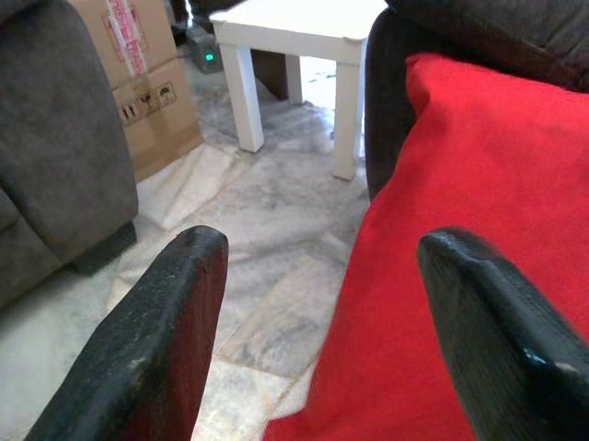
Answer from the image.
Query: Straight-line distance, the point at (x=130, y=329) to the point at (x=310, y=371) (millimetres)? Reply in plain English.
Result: About 598 mm.
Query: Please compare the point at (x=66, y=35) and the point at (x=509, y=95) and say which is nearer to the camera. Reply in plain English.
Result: The point at (x=509, y=95).
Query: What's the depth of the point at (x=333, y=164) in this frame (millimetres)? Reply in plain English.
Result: Roughly 956 mm.
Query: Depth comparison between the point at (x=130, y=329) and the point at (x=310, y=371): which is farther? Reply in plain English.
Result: Probably the point at (x=310, y=371).
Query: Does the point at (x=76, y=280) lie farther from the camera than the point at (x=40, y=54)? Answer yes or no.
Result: yes
